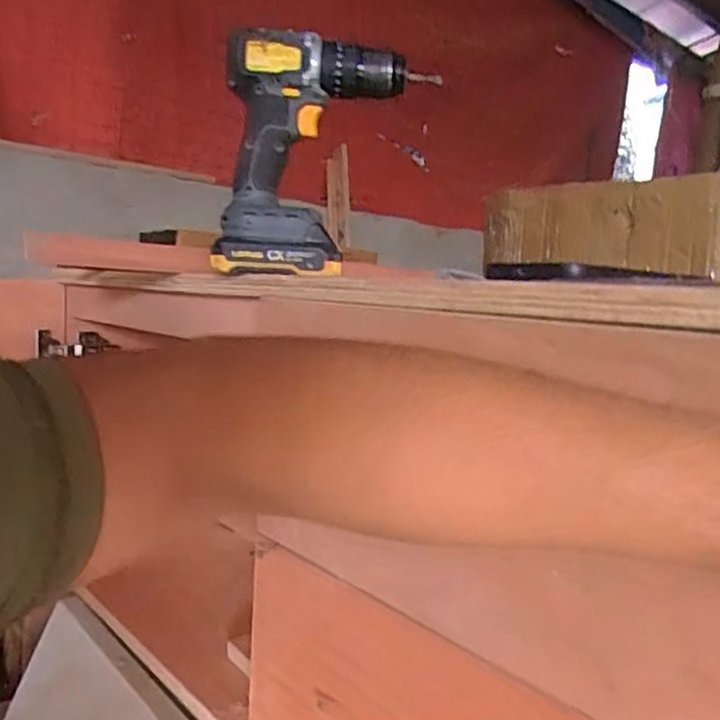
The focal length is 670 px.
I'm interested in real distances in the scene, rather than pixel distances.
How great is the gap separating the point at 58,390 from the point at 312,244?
37.8cm

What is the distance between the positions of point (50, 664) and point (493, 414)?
911 mm

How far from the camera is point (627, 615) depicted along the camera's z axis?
0.340 m

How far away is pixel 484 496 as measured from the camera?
0.788ft

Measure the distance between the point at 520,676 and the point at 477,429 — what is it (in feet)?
0.759

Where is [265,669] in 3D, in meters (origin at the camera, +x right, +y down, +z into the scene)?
(-0.081, 0.264, 0.577)

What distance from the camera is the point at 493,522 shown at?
24.6 centimetres

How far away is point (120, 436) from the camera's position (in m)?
0.243

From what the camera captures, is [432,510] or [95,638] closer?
[432,510]

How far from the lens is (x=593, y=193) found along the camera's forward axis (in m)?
1.054

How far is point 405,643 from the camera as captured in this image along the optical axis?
0.466 m

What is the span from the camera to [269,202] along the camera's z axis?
584 mm

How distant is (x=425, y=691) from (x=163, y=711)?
0.424m

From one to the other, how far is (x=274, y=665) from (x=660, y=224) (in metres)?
0.781

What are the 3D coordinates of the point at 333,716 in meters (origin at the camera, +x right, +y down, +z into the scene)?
(-0.021, 0.277, 0.523)

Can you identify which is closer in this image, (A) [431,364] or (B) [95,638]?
(A) [431,364]

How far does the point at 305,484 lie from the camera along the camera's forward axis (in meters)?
0.253

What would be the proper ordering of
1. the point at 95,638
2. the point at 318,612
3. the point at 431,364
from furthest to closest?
the point at 95,638 → the point at 318,612 → the point at 431,364

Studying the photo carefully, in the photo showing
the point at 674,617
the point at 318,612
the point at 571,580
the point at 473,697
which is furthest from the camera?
the point at 318,612

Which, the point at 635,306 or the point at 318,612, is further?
the point at 318,612

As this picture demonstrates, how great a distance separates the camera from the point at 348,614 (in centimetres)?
51.1

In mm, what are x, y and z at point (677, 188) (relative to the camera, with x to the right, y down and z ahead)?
(438, -237, 930)

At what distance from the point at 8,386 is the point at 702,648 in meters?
0.318
